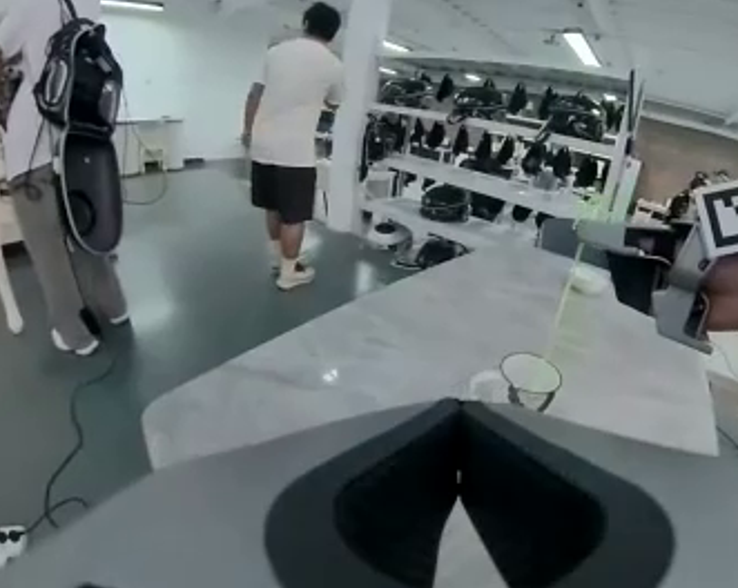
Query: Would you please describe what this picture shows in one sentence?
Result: A gripper's dark jaws point over a pale, marbled tabletop with a cup on it, while two people stand in a bright room with shelves full of dark equipment behind.
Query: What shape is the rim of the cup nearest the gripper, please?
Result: Round
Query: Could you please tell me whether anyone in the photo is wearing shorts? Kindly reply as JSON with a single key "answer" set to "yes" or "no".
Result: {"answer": "yes"}
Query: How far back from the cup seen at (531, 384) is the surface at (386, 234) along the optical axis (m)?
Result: Approx. 2.37 m
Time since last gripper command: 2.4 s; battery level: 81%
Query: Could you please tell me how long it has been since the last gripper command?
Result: It has been 2.4 s since the last gripper command.
